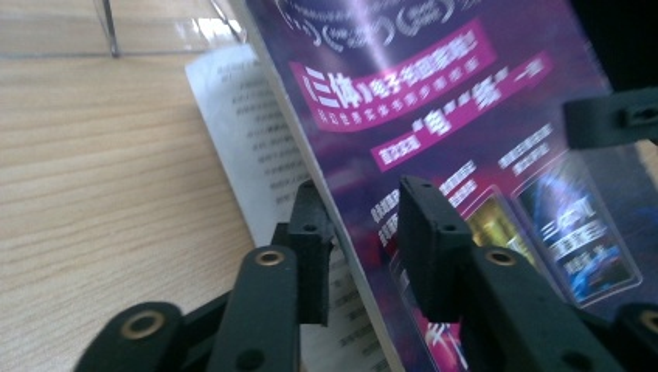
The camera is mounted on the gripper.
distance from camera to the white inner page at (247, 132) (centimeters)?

It's 17.9 centimeters away.

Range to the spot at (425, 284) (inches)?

Depth: 3.1 inches.

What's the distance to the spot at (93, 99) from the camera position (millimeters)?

171 millimeters from the camera.

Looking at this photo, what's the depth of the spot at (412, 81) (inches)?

Maybe 6.3 inches.

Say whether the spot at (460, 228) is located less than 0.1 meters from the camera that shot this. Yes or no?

Yes

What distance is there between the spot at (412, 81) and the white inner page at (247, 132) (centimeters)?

The distance is about 8.7 centimeters.

